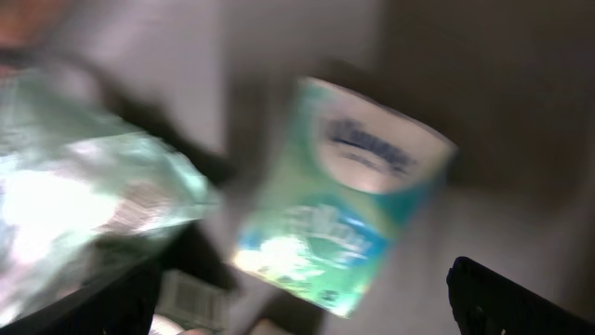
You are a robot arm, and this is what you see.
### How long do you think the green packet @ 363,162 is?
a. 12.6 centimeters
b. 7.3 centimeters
b

